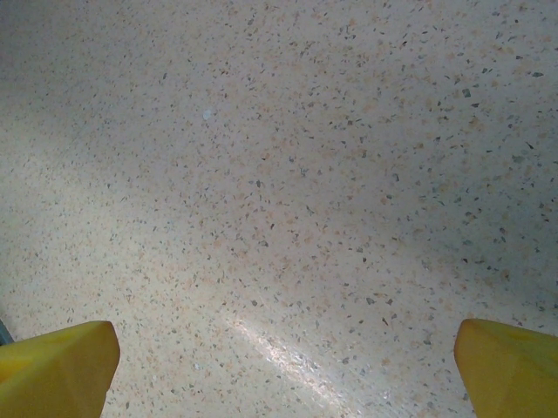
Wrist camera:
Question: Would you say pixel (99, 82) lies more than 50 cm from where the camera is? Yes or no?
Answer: no

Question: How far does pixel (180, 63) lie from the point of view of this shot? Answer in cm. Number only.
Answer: 26.9

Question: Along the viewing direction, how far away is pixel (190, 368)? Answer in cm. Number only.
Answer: 22.5

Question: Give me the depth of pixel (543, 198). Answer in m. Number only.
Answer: 0.145

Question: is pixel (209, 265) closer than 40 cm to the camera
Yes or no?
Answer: yes

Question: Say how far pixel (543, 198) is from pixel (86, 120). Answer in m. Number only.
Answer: 0.357

